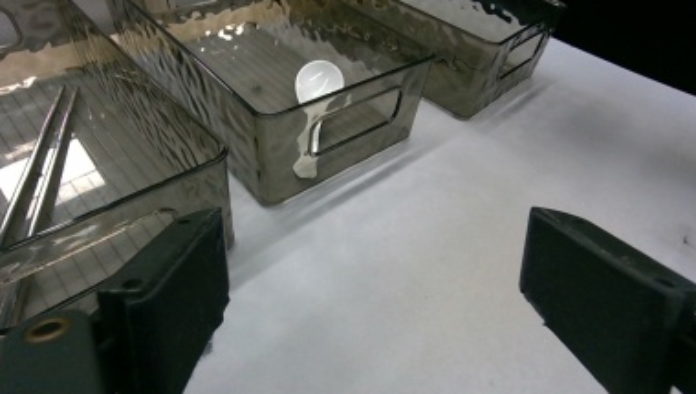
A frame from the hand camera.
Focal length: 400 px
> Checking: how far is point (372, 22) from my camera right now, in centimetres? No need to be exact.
That's 33 centimetres.
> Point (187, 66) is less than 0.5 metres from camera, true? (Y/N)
Y
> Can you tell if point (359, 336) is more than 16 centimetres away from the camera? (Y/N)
Y
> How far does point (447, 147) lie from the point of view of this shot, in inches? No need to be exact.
That's 14 inches.
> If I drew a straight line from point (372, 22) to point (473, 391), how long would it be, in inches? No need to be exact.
They're about 11 inches apart.
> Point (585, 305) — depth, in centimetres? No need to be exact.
I'd say 8 centimetres.
